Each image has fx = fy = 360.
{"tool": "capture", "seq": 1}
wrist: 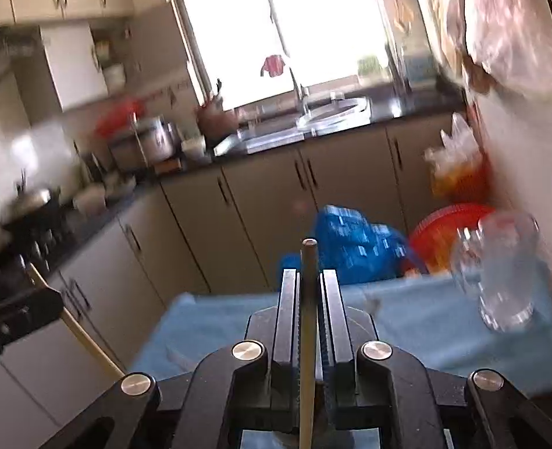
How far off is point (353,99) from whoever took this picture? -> 1.76 metres
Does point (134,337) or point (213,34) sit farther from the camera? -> Point (213,34)
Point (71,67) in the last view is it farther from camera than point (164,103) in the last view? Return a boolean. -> False
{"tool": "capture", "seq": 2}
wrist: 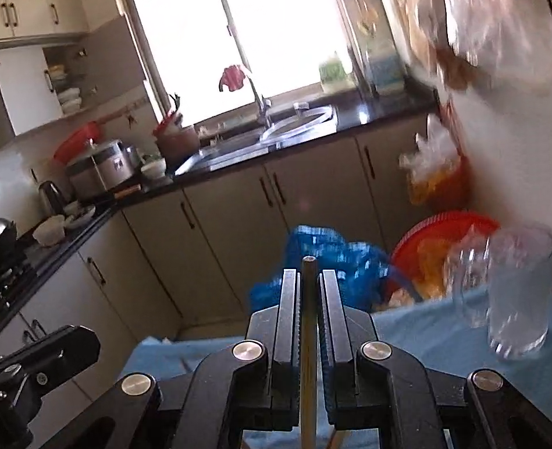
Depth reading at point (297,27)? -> 1.66 metres
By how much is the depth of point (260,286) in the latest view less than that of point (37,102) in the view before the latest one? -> 0.57 metres
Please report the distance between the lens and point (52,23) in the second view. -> 1.38 metres
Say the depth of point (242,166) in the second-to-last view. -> 1.56 metres
